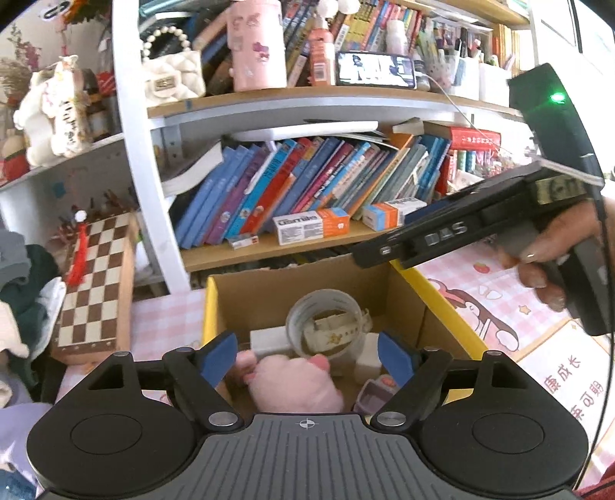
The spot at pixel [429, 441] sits 5.0 cm from the camera.
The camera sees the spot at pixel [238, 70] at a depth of 36.2 cm.
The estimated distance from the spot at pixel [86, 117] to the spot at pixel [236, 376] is 51.2 cm.
